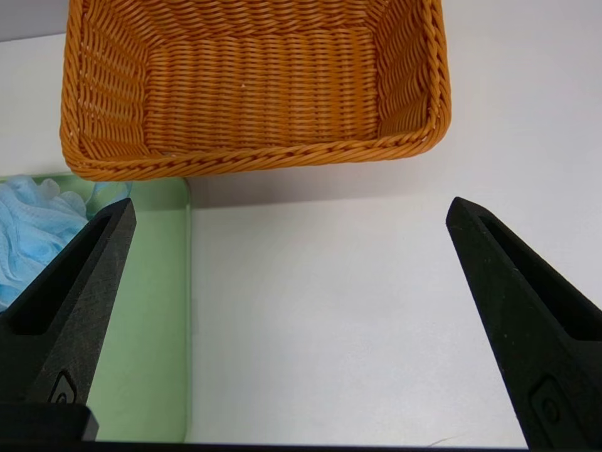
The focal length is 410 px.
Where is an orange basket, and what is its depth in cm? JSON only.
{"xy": [219, 86], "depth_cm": 40.0}
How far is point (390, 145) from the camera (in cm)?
28.4
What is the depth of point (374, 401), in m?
0.337
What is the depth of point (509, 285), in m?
0.083
